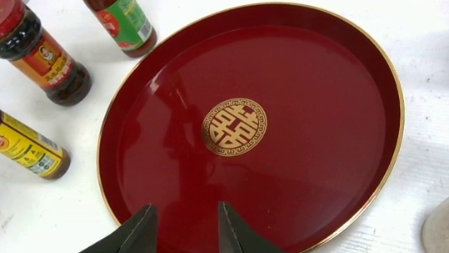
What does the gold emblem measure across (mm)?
approximately 68 millimeters
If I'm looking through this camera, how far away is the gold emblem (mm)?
approximately 340 millimeters
